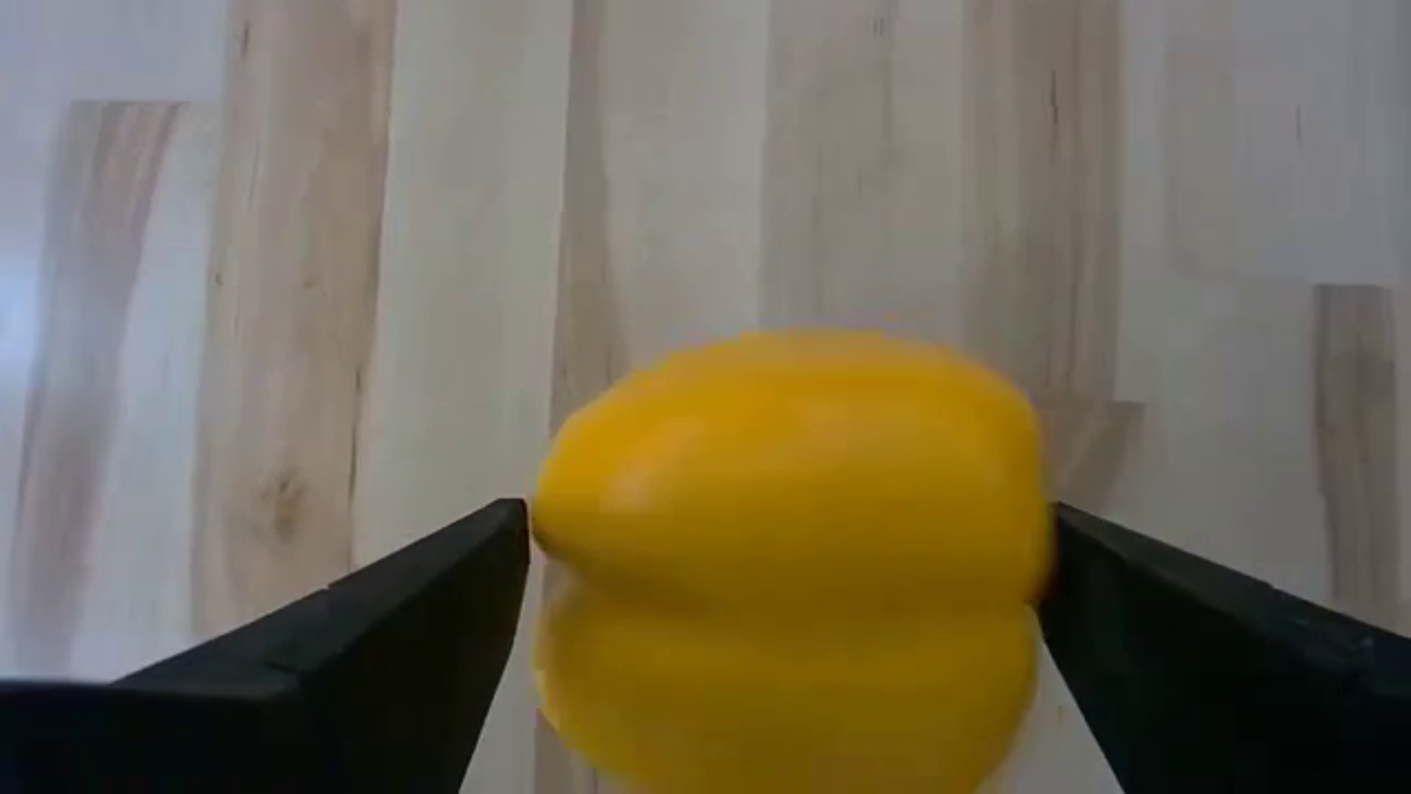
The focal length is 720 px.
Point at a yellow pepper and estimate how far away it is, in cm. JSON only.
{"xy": [790, 508], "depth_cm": 8.9}
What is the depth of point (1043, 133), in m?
0.159
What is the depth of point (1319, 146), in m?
0.155
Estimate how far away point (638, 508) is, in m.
0.093
